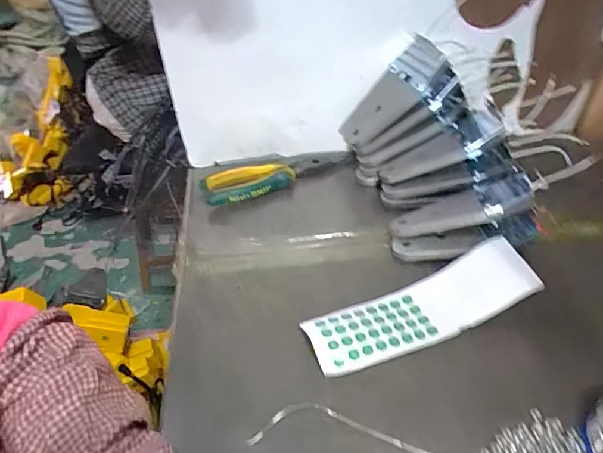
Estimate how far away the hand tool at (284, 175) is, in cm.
57.0
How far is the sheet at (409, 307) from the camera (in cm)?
40.0
